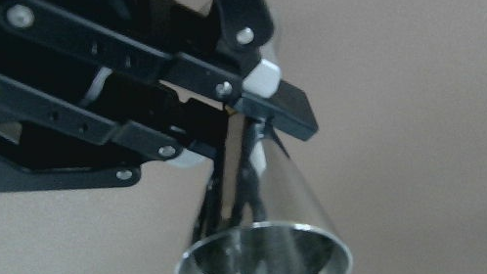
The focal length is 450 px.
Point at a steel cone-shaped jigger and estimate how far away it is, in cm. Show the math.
Pixel: (263, 236)
Edge pixels: (203, 201), (349, 252)
Span in pixels = √((349 − 203)² + (252 − 201)²) = 155 px
Actual span ≈ 3.9 cm
Depth = focal length × actual span ÷ span in pixels = 450 × 3.9 ÷ 155 = 11.3 cm
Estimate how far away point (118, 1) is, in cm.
10.5
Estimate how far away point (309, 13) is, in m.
0.30
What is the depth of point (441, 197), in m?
0.37
